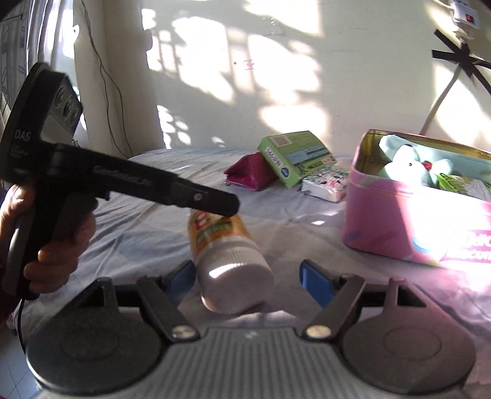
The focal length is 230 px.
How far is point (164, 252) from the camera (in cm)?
22.2
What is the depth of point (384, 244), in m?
0.17
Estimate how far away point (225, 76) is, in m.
0.49
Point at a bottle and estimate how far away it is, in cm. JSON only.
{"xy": [236, 279], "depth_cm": 12.3}
